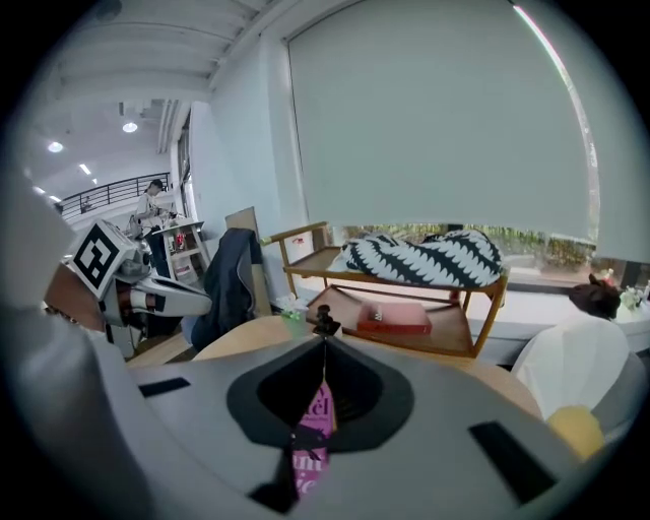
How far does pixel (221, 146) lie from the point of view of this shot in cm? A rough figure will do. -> 109
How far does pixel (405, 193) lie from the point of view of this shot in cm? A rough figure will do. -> 66
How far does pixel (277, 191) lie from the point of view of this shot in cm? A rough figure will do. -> 86
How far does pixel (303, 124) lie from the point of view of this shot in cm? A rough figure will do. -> 81
